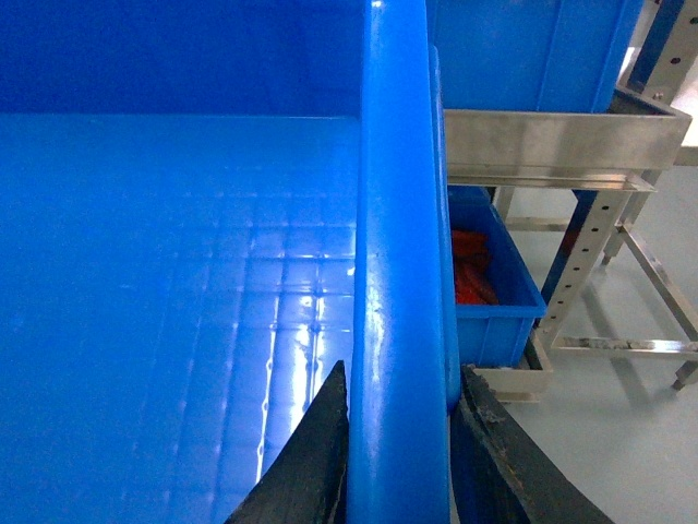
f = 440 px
Give the depth of the blue bin at (496, 296) relative to the camera. Write "NOT_FOUND" for anything that's not in the picture.
roughly 99.7 centimeters

When you look at this photo, can you tell me which of the two, the surface at (7, 202) or the surface at (205, 467), is positioned farther away from the camera that took it?
the surface at (7, 202)

